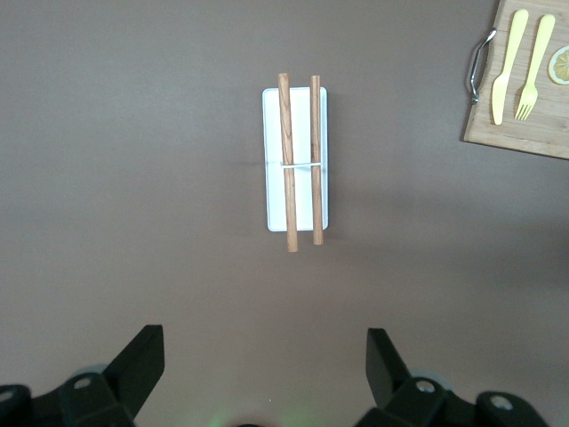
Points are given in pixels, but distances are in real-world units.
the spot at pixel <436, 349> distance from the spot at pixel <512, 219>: 0.286 meters
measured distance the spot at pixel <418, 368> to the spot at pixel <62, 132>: 0.787 meters
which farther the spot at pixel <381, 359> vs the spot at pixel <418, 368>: the spot at pixel <418, 368>
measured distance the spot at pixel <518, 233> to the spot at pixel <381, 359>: 0.637 meters
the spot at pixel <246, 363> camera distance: 0.673 meters
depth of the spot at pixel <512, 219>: 0.622 meters
